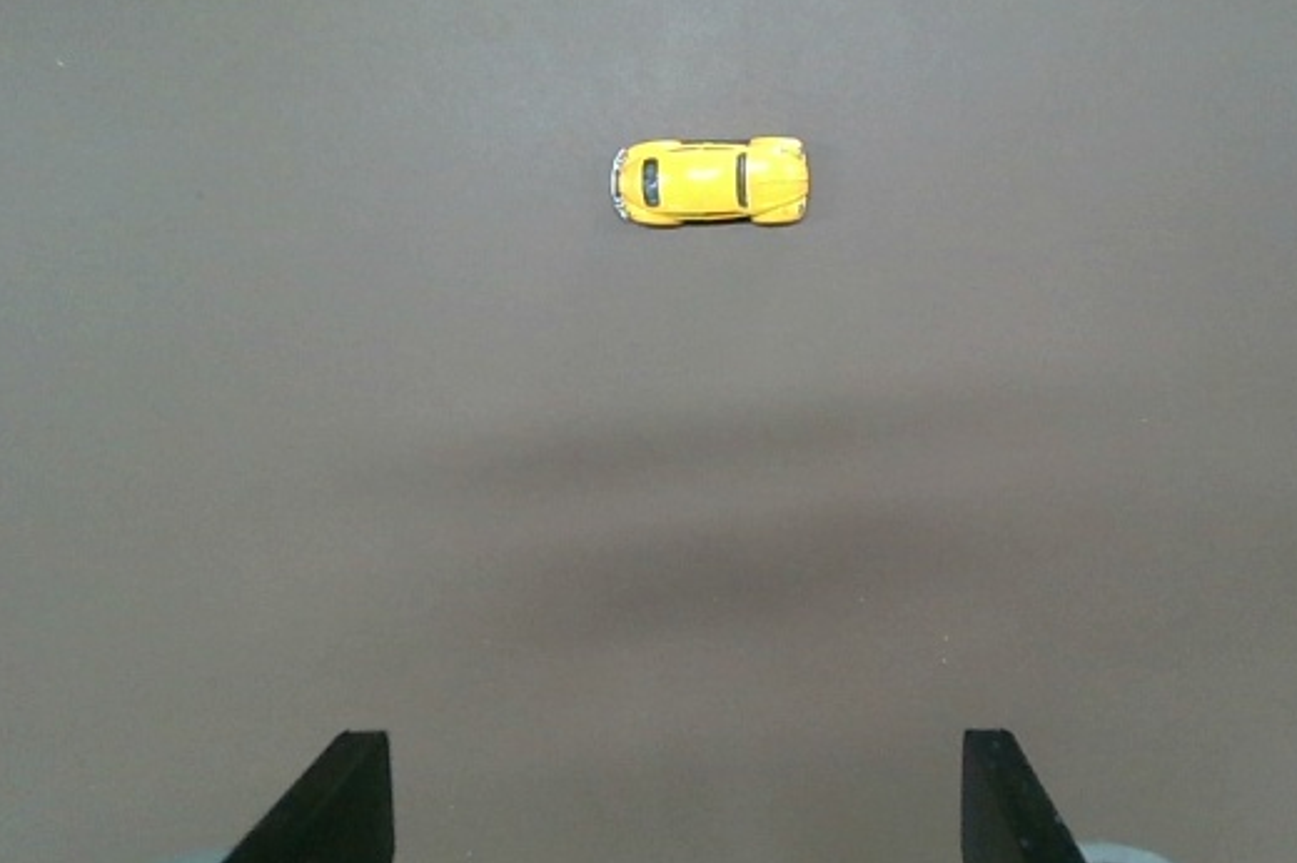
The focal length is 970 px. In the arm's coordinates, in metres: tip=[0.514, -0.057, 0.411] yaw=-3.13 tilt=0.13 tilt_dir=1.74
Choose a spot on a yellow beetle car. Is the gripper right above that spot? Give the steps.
Yellow beetle car: at (669, 183)
Where the gripper would land: (709, 333)
Error right in the picture ~ -0.019 m
Error up in the picture ~ 0.088 m
Picture right, in the arm's axes = (cos(yaw), sin(yaw)) = (cos(-3.13), sin(-3.13)) = (-1.000, -0.012)
Picture up, in the arm's axes = (-sin(yaw), cos(yaw)) = (0.012, -1.000)
Move = error right * picture right + error up * picture up = -0.019 * (-1.000, -0.012) + 0.088 * (0.012, -1.000) = (0.020, -0.088) m
New position = tip + move = (0.514, -0.057) + (0.020, -0.088) = (0.534, -0.145) m
Length of the move = sqrt(0.020**2 + (-0.088)**2) = 0.090 m
Lined up (within 0.02 m)? 0.090 >= 0.02, so no
